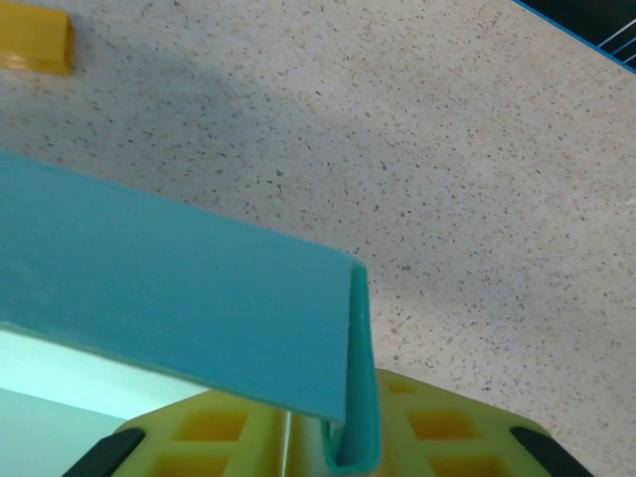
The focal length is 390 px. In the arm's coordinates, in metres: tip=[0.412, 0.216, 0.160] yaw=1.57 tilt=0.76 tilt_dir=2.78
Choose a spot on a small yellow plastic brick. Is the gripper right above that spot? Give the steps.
Small yellow plastic brick: at (36, 34)
Going straight down, the gripper lands at: (245, 358)
Error right in the picture ≈ -0.125 m
Error up in the picture ≈ 0.176 m
Picture right, in the arm's axes = (cos(yaw), sin(yaw)) = (cos(1.57), sin(1.57)) = (0.001, 1.000)
Picture up, in the arm's axes = (-sin(yaw), cos(yaw)) = (-1.000, 0.001)
Move = error right × picture right + error up × picture up = -0.125 × (0.001, 1.000) + 0.176 × (-1.000, 0.001) = (-0.176, -0.125) m
Target = tip + move = (0.412, 0.216) + (-0.176, -0.125) = (0.236, 0.091) m
Length of the move = √((-0.176)² + (-0.125)²) = 0.216 m
Lined up (within 0.02 m)? 0.216 ≥ 0.02, so no
